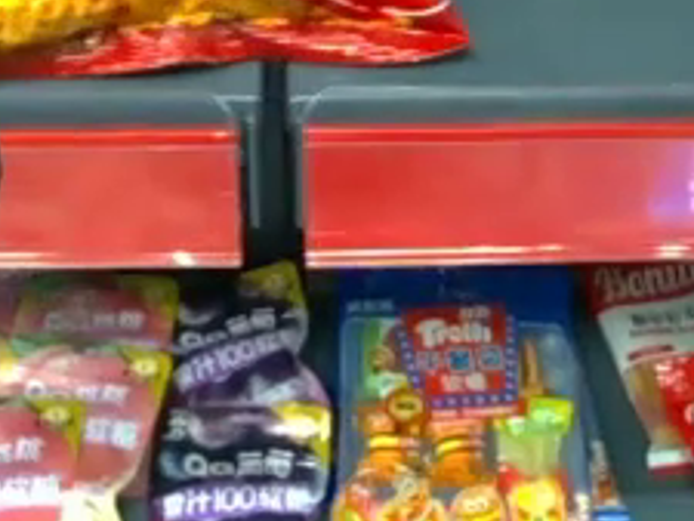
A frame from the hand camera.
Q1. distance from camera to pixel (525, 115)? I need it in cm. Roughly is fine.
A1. 23 centimetres.

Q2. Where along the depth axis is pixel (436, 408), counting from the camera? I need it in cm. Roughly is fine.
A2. Looks like 54 centimetres.

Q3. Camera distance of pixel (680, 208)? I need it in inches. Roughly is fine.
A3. 9 inches, roughly.

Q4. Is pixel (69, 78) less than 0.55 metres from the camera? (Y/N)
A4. Y

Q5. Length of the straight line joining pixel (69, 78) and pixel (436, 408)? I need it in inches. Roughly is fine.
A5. ~14 inches

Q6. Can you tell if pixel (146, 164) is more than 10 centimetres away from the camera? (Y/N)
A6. Y

